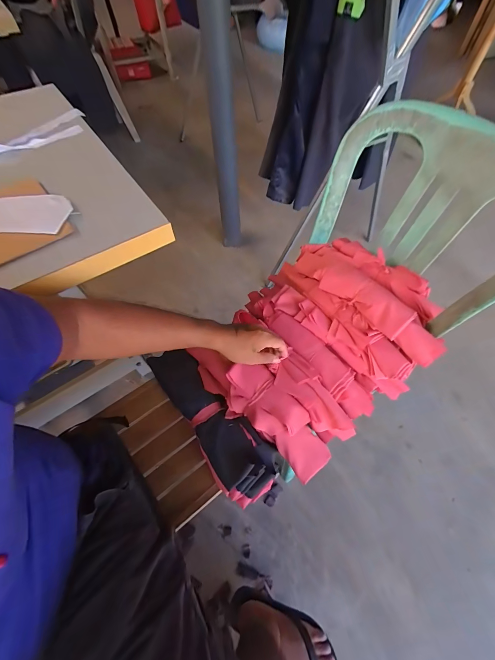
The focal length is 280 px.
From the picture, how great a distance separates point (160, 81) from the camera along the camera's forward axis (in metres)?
2.187

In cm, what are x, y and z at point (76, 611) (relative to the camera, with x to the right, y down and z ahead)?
(-18.0, 29.9, 30.3)

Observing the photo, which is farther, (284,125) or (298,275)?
(284,125)

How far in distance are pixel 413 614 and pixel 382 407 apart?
22.40 inches

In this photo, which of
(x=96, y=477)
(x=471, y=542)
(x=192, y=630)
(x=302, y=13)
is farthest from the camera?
(x=302, y=13)

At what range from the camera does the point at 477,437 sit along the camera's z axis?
94.2 centimetres

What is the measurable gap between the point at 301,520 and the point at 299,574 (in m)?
0.129

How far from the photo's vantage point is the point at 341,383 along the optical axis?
55.7cm

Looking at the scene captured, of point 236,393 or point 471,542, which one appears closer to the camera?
point 236,393

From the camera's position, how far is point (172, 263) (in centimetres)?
155.1

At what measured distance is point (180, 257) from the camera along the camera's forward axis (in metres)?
1.540

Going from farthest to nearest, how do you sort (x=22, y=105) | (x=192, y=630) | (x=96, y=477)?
1. (x=22, y=105)
2. (x=96, y=477)
3. (x=192, y=630)

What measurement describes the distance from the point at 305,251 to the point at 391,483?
0.775m

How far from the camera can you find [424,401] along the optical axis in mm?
989

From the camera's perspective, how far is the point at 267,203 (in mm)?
1284

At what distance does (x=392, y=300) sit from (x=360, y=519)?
0.690 meters

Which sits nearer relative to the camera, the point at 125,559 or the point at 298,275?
the point at 125,559

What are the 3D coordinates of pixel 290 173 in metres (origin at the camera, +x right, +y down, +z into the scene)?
(0.196, -0.698, 1.260)

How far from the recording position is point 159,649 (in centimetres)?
28.4

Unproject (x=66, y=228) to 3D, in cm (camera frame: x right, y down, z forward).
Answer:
(-26.0, -14.6, 42.6)

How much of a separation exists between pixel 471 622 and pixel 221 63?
6.248 feet

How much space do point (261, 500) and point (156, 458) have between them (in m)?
0.454

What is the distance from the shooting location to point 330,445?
3.144 ft
